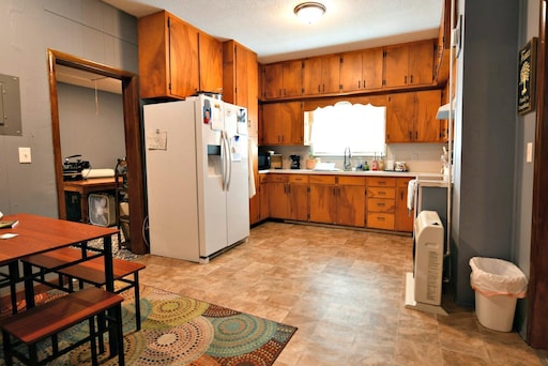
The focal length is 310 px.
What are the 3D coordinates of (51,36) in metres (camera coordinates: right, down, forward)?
(-1.96, -1.30, 2.77)

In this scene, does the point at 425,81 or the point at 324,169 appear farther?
the point at 324,169

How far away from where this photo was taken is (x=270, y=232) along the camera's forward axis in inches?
181

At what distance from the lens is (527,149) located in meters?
1.91

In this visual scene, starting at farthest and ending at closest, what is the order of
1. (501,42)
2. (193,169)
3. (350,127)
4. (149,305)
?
(350,127)
(193,169)
(149,305)
(501,42)

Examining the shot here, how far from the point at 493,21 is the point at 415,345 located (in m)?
2.27

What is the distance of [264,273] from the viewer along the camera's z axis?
3.08m

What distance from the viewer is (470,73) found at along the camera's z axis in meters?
2.20

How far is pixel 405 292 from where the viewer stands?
2.61m

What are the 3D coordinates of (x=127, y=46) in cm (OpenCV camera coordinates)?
(-162, -152, 345)

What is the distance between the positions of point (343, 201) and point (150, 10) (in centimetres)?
346

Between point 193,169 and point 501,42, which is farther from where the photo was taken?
point 193,169

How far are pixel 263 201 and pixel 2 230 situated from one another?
347 centimetres

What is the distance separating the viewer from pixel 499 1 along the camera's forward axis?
6.83ft

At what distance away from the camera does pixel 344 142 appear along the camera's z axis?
17.0ft

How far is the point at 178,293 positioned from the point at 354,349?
1.53 meters

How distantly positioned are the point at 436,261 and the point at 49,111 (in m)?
3.45

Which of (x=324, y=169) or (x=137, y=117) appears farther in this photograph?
(x=324, y=169)

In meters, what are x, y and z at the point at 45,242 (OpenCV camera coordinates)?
(-1.20, 0.31, 1.67)

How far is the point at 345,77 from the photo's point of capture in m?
4.62

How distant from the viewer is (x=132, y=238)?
3725mm

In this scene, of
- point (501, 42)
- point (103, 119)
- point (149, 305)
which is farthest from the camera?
point (103, 119)

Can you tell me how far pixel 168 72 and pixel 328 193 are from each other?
2.76 meters
